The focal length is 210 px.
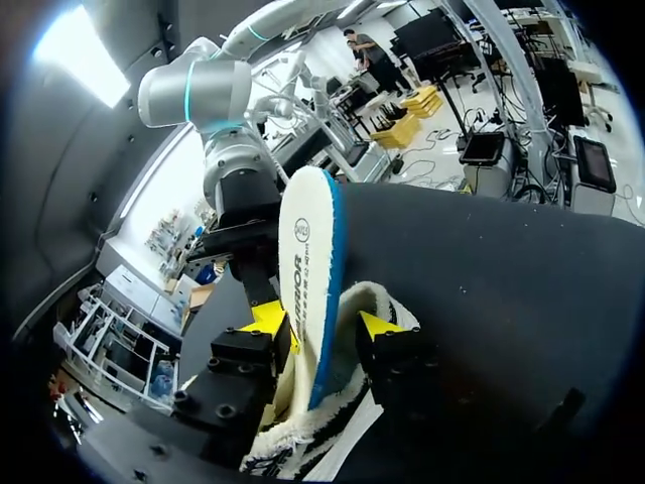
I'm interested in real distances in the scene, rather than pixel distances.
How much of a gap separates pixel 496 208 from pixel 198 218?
16.277 ft

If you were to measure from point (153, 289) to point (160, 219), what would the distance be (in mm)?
1561

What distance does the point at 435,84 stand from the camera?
2309mm

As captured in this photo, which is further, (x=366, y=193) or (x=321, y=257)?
(x=366, y=193)

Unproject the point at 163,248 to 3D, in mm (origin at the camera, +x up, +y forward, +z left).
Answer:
(-257, 3825, 3643)

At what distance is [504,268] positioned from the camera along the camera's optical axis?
0.12 metres

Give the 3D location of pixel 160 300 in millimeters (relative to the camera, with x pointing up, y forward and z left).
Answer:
(-1265, 3165, 3247)

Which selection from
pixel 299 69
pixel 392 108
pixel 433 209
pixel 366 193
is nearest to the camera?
pixel 433 209

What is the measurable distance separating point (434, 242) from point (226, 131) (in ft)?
0.95

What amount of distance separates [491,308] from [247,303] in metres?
0.38

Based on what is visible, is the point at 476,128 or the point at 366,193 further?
the point at 476,128

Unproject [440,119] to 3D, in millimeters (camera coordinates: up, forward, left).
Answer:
(1287, 1818, -1270)

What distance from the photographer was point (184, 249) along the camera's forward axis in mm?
3945

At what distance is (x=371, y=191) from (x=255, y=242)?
216 mm

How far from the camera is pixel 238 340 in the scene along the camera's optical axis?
0.08 m

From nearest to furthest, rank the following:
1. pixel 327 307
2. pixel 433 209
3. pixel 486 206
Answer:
pixel 327 307 → pixel 486 206 → pixel 433 209

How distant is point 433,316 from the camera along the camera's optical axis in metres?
0.14

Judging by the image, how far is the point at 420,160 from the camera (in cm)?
164.2

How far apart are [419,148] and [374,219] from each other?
6.215 ft

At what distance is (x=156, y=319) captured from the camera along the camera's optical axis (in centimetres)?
268.2

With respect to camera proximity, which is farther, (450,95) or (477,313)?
(450,95)

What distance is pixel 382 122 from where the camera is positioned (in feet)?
6.65

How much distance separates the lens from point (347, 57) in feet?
13.75
